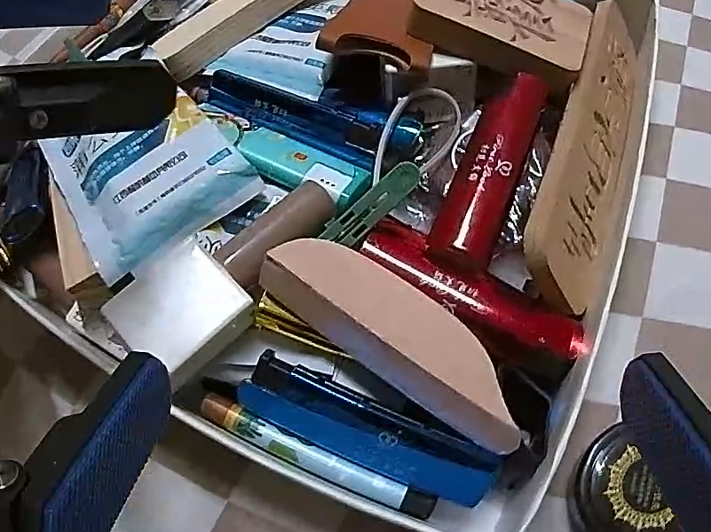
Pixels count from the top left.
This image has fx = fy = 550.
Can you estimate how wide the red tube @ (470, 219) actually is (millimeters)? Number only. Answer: 22
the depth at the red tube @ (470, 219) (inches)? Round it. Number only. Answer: 7
